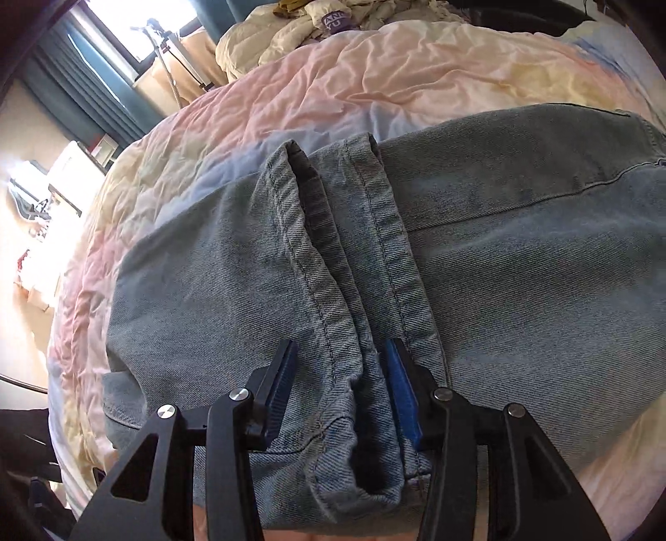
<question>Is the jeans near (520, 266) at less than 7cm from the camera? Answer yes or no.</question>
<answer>No</answer>
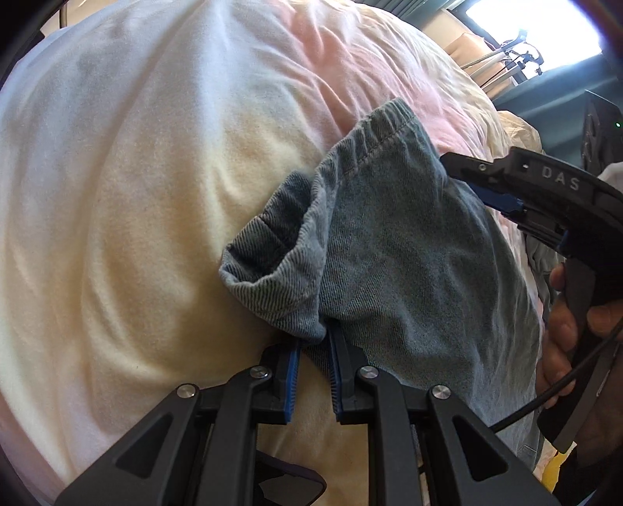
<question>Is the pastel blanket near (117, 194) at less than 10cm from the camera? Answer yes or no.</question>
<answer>Yes</answer>
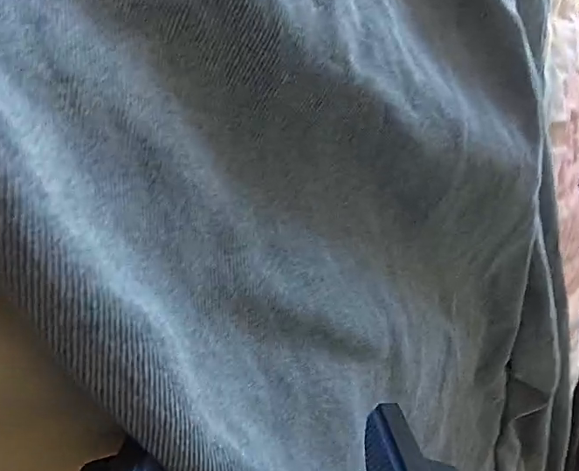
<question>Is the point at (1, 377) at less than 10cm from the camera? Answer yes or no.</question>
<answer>Yes</answer>
